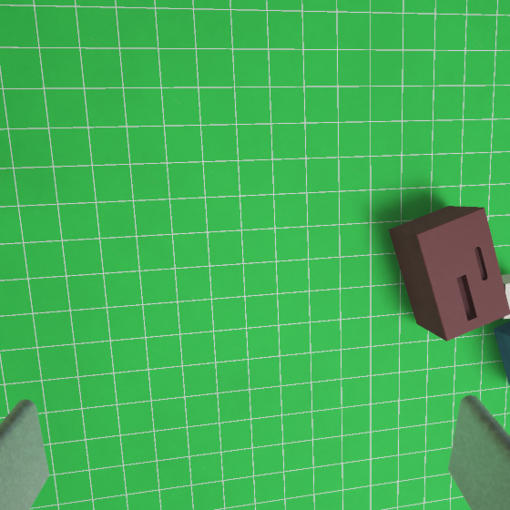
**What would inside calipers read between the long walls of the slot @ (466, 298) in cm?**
0.9 cm

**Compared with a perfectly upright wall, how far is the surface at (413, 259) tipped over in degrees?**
0°

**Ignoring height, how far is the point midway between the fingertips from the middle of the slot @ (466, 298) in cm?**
20.4 cm

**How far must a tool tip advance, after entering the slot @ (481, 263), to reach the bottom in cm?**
0.4 cm

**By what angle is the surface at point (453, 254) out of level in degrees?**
0°

